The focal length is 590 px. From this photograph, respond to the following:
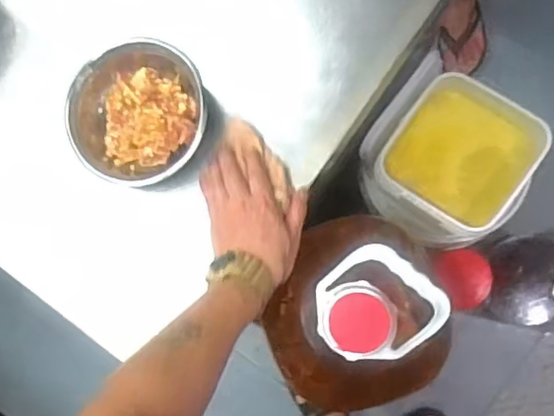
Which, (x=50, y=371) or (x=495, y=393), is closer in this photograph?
(x=495, y=393)

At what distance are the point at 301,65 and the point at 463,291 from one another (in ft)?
2.172

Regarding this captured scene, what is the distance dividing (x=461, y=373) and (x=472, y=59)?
75.2cm

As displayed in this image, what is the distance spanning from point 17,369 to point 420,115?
4.141ft

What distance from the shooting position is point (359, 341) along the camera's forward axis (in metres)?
0.635

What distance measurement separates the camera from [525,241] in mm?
1203

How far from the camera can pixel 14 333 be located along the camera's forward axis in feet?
5.102

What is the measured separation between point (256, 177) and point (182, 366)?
27.3 centimetres

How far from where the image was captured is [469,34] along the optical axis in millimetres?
1482

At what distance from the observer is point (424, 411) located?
1447 mm

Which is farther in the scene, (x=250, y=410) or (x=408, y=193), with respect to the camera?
(x=250, y=410)

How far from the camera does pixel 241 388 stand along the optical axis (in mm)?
1420

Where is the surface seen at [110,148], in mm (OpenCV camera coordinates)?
(-213, -75, 740)

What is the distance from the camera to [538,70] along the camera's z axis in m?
1.594

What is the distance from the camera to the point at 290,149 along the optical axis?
4.853 ft

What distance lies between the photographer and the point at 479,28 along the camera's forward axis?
1.477 m

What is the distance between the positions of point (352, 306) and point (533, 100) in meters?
1.203

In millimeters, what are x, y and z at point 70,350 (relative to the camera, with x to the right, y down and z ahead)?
(-600, 412, 1637)

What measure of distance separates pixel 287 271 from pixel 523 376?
978 mm

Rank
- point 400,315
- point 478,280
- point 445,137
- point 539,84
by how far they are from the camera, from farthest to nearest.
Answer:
1. point 539,84
2. point 478,280
3. point 445,137
4. point 400,315

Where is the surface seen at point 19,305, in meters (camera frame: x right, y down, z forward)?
(-0.713, 0.267, 1.555)

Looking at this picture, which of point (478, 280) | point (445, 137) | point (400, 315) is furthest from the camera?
point (478, 280)

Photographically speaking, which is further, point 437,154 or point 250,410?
point 250,410
